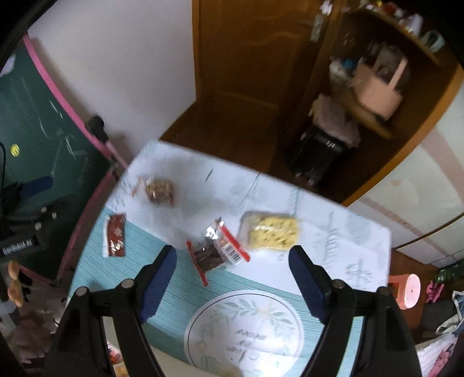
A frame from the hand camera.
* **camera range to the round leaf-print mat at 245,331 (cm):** 23.2
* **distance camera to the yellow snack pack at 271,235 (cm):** 27.6
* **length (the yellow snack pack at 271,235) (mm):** 105
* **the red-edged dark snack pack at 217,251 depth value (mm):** 276
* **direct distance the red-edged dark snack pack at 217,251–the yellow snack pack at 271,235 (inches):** 3.5
